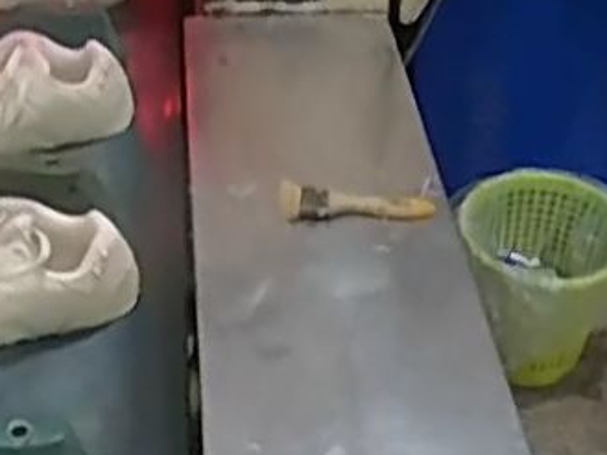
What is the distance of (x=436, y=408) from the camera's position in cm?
80.3

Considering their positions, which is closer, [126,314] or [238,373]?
[238,373]

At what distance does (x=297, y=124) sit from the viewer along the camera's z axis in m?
1.283

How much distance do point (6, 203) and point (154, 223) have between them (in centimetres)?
28.4

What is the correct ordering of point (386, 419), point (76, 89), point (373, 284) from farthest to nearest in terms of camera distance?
point (76, 89), point (373, 284), point (386, 419)

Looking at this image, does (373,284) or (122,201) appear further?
(122,201)

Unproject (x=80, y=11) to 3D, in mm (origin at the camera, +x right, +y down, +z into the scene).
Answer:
(-230, -225, 1160)

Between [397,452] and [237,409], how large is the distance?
4.97 inches

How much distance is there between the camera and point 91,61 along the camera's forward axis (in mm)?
1095

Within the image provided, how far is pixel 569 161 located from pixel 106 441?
1.460m

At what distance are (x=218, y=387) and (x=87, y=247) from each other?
169 millimetres

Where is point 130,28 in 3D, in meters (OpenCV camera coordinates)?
(-0.205, -0.238, 1.321)

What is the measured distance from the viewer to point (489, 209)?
66.81 inches

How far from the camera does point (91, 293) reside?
0.890m

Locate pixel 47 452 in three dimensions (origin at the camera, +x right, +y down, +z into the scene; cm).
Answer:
(-16.8, 14.9, 74.2)

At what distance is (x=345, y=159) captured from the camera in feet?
4.174

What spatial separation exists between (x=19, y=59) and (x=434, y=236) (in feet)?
1.450

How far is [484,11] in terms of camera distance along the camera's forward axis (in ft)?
5.278

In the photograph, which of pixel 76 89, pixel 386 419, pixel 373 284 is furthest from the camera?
pixel 76 89

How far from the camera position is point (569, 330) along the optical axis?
1617 mm

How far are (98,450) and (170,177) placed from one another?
1.496ft

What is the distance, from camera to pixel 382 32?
48.60 inches

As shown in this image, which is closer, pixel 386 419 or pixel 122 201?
pixel 386 419
